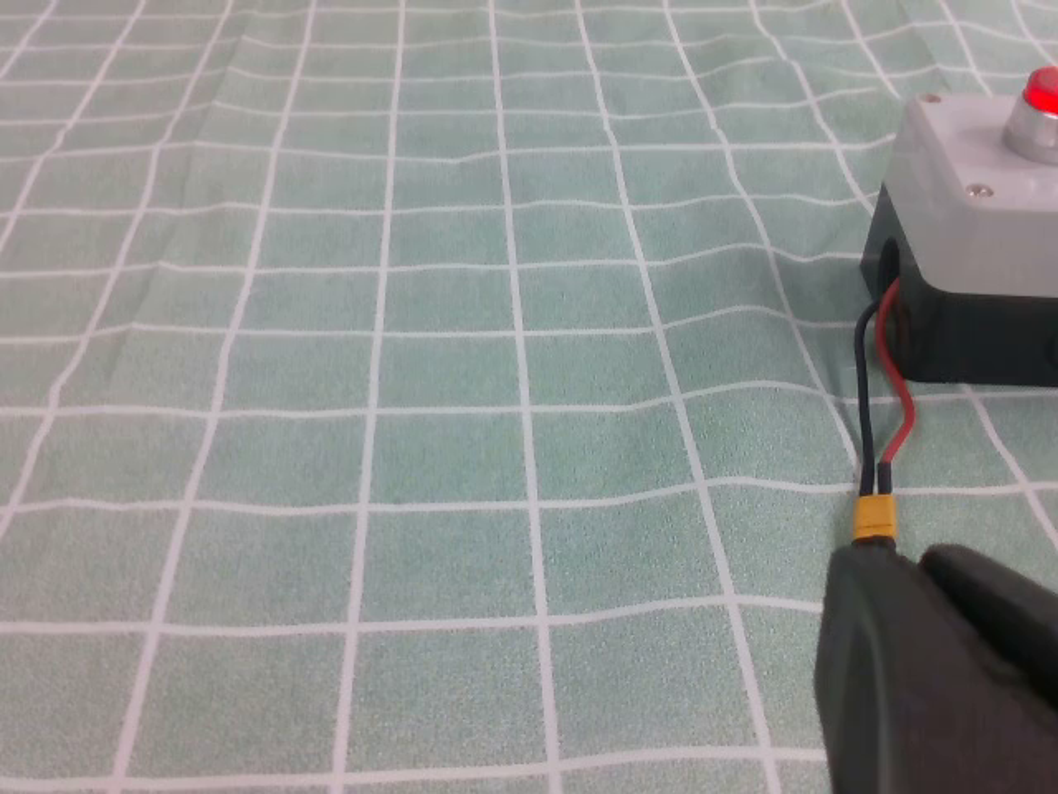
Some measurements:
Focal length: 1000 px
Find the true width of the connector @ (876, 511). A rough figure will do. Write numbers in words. One centimetre.
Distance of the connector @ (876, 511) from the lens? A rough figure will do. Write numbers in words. Twenty-eight centimetres.
